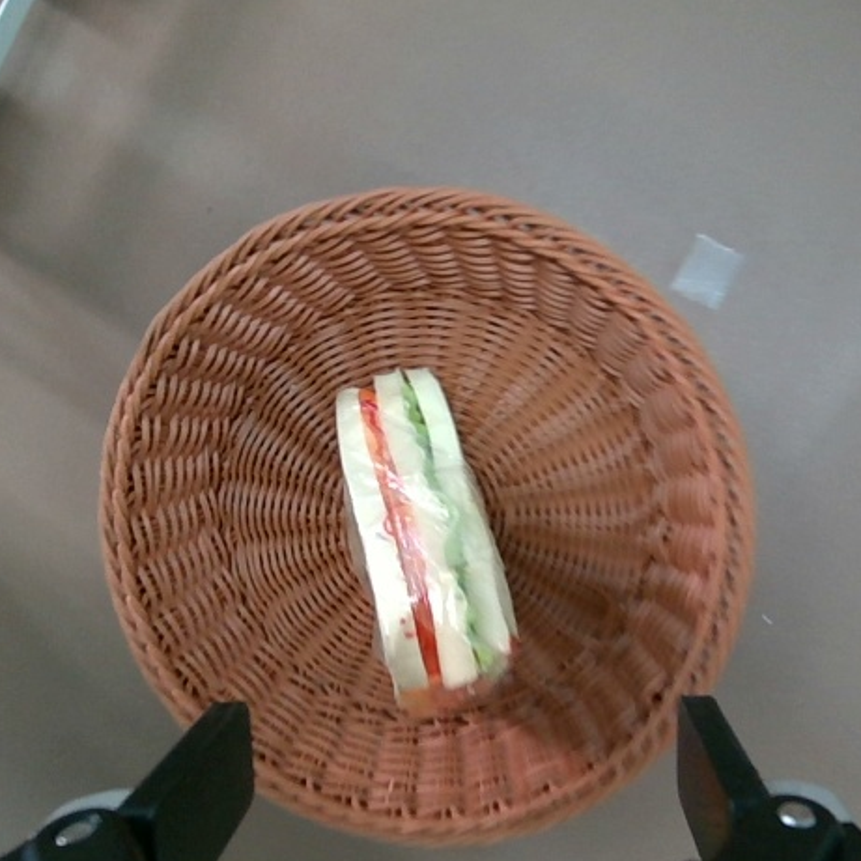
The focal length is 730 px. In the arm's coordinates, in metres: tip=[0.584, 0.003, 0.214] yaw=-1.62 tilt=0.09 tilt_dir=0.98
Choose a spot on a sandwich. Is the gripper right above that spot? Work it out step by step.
Sandwich: at (430, 564)
Going straight down, the gripper lands at: (518, 503)
Offset right in the picture: about -0.027 m
Offset up in the picture: about -0.005 m
Picture right, in the arm's axes = (cos(yaw), sin(yaw)) = (cos(-1.62), sin(-1.62)) = (-0.049, -0.999)
Picture up, in the arm's axes = (-sin(yaw), cos(yaw)) = (0.999, -0.049)
Move = offset right * picture right + offset up * picture up = -0.027 * (-0.049, -0.999) + (-0.005) * (0.999, -0.049) = (-0.004, 0.027) m
New position = tip + move = (0.584, 0.003) + (-0.004, 0.027) = (0.580, 0.030) m
Length of the move = sqrt((-0.004)^2 + 0.027^2) = 0.027 m
Lined up (within 0.02 m)? 0.027 >= 0.02, so no
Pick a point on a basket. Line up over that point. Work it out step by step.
Basket: at (592, 415)
Going straight down, the gripper lands at: (518, 503)
Offset right in the picture: about 0.037 m
Offset up in the picture: about 0.043 m
Picture right, in the arm's axes = (cos(yaw), sin(yaw)) = (cos(-1.62), sin(-1.62)) = (-0.049, -0.999)
Picture up, in the arm's axes = (-sin(yaw), cos(yaw)) = (0.999, -0.049)
Move = offset right * picture right + offset up * picture up = 0.037 * (-0.049, -0.999) + 0.043 * (0.999, -0.049) = (0.041, -0.039) m
New position = tip + move = (0.584, 0.003) + (0.041, -0.039) = (0.625, -0.036) m
Length of the move = sqrt(0.041^2 + (-0.039)^2) = 0.057 m
Lined up before moving (within 0.02 m)? 0.057 >= 0.02, so no
